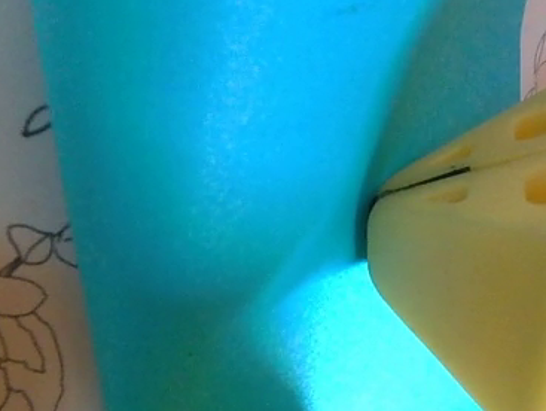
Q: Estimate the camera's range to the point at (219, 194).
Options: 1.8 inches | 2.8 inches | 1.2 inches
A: 2.8 inches
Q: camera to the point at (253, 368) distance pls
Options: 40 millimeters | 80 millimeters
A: 80 millimeters
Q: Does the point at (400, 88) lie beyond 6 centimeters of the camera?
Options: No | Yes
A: Yes
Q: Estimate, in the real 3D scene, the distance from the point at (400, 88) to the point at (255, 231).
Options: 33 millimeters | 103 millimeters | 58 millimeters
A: 33 millimeters
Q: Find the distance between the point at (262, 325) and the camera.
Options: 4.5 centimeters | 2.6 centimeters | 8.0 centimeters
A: 8.0 centimeters
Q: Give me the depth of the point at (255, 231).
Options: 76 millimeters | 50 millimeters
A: 76 millimeters
